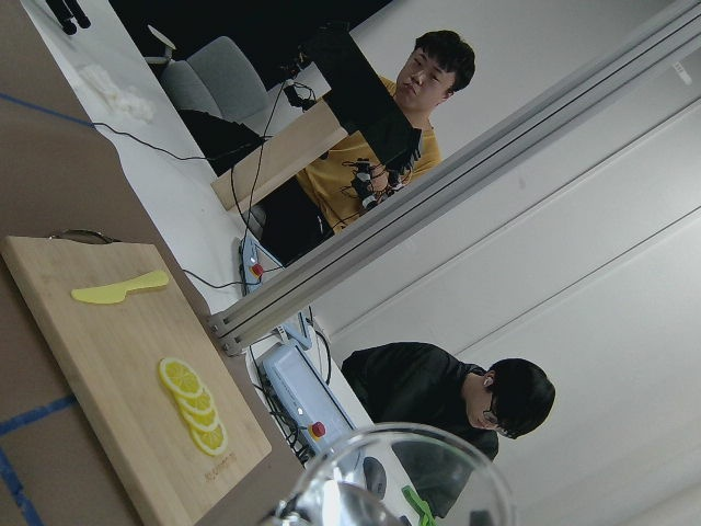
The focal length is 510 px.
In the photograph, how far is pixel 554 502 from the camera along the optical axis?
2550 millimetres

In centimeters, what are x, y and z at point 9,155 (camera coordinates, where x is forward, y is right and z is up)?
(58.6, -39.8, 12.4)

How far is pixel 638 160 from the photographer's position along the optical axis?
2.404 m

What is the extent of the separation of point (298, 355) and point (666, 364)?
208.3 centimetres

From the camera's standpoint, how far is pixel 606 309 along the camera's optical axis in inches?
96.99

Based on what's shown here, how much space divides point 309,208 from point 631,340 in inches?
68.62

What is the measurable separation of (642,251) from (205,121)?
6.758 ft

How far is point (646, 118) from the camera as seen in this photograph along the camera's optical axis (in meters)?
2.387

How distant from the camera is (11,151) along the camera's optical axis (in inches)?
23.39

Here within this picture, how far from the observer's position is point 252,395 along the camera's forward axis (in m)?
0.736

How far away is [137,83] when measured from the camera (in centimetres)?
138.4

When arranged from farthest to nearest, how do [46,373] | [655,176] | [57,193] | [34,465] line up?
1. [655,176]
2. [57,193]
3. [46,373]
4. [34,465]

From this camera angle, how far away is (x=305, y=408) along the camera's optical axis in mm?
1047

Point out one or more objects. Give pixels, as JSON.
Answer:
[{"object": "glass cup", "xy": [400, 482]}]

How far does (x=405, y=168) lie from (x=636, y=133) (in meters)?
1.647

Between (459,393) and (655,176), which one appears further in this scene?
(655,176)

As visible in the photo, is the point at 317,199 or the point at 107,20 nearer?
the point at 107,20

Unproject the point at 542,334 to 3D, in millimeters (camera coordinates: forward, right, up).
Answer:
(2522, 950, -366)
